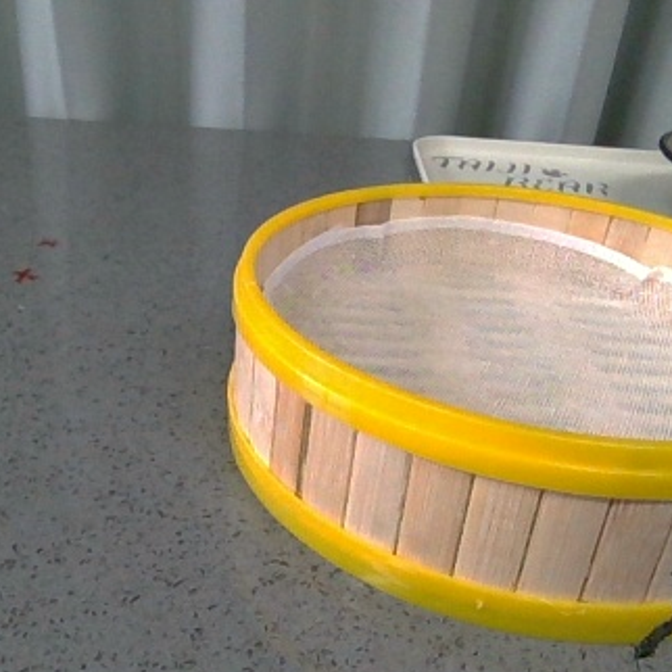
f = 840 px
end effector advance needed to reach the basket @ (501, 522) = 10.1 centimeters.
the basket left or right of hand = Right.
